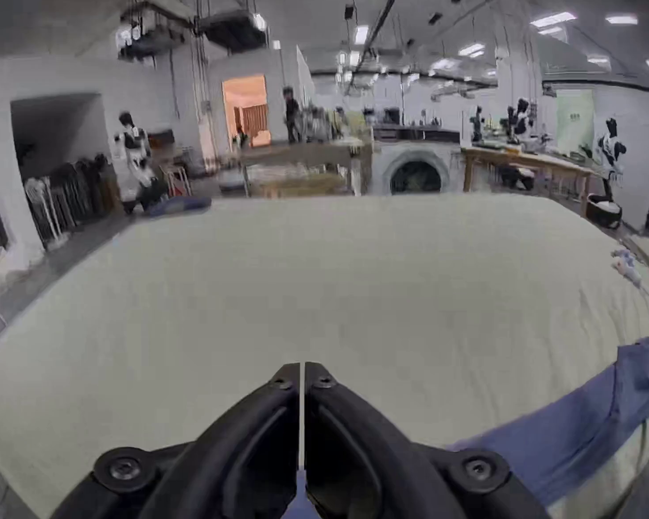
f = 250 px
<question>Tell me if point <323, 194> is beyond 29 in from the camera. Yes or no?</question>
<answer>yes</answer>
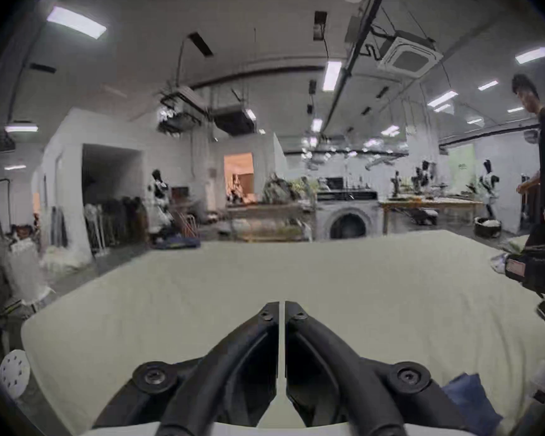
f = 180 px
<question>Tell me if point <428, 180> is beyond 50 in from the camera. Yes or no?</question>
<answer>yes</answer>
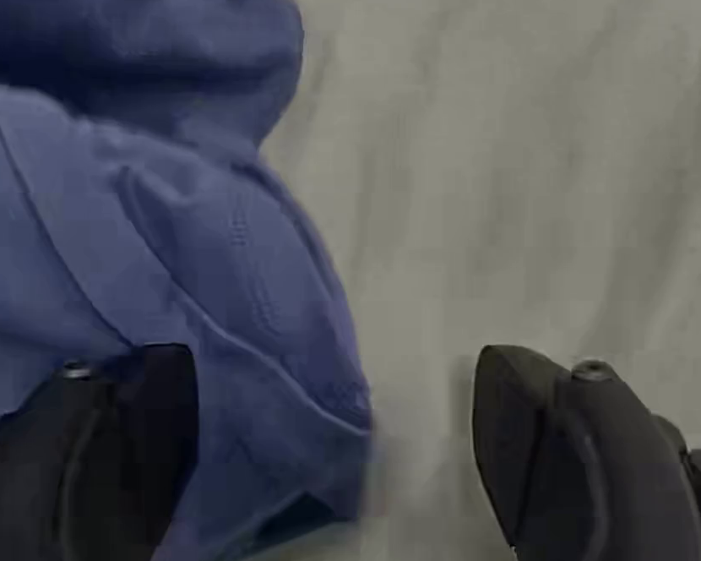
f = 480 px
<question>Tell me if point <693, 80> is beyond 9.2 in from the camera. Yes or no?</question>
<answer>no</answer>
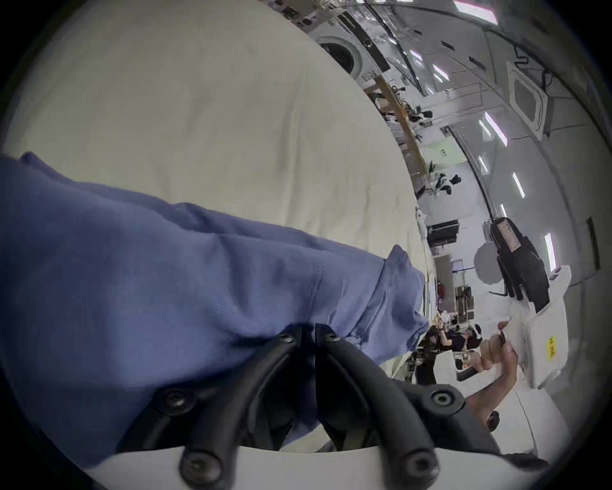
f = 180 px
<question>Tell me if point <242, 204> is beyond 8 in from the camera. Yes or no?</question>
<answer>no</answer>
